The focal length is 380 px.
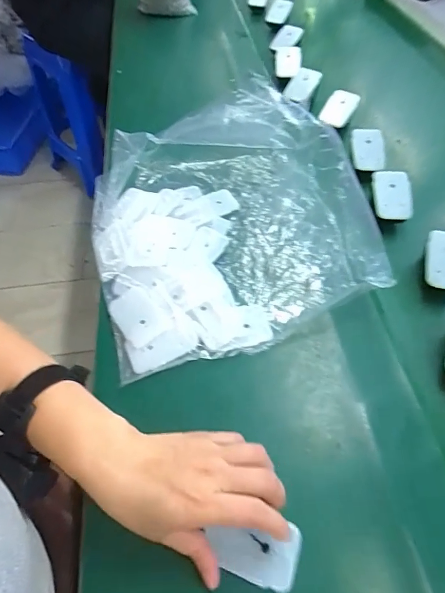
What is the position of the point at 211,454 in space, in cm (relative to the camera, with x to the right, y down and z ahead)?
(-0.8, 11.5, 27.9)

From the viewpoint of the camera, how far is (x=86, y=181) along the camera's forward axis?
1.502m

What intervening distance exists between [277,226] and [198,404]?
0.237 m

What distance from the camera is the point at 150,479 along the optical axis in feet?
0.855

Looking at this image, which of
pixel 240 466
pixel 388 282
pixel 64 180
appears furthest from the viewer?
pixel 64 180

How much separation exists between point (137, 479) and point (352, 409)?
0.645ft

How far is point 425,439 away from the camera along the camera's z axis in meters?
0.337

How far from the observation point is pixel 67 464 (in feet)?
0.898

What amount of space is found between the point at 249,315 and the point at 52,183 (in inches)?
56.40

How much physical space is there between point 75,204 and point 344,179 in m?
1.323

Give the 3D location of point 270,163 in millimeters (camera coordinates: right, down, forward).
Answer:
(67, -187, 536)

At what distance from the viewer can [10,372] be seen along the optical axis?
0.313 meters

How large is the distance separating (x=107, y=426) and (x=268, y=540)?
14.9 centimetres

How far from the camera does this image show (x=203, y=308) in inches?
15.59

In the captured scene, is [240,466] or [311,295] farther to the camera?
[311,295]

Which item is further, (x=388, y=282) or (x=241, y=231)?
(x=241, y=231)

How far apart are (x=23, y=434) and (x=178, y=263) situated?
221 mm

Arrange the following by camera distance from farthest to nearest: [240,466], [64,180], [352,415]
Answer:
[64,180], [352,415], [240,466]

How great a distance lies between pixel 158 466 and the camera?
268 mm

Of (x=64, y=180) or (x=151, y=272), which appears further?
(x=64, y=180)

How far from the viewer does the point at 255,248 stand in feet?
1.506

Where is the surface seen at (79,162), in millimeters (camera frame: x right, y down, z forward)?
(-553, -516, 1473)

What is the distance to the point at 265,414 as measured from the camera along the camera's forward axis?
0.352m
